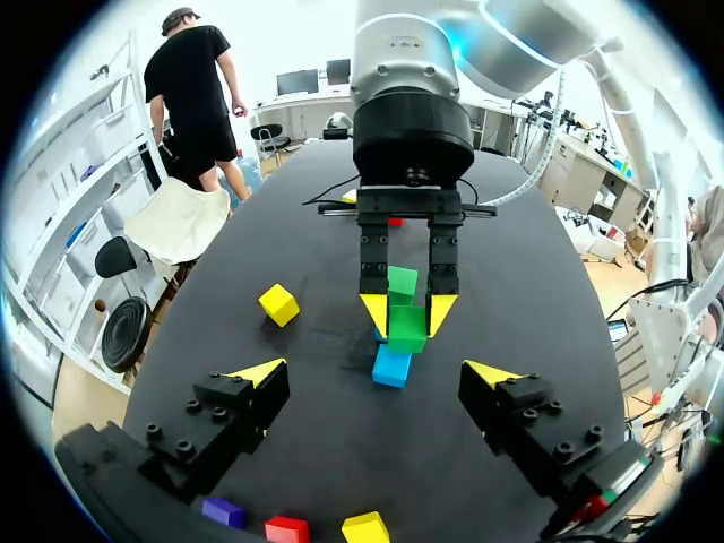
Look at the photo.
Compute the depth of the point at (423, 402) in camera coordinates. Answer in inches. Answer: I'd say 8.0 inches.
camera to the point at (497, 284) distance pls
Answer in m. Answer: Estimated at 0.293 meters.
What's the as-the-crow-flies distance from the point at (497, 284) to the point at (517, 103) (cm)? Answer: My estimate is 251.9 centimeters.
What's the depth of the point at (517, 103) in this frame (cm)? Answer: About 157.9 centimeters from the camera.
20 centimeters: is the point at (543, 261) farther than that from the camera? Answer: Yep.
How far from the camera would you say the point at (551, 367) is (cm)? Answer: Depth: 21.1 centimeters.
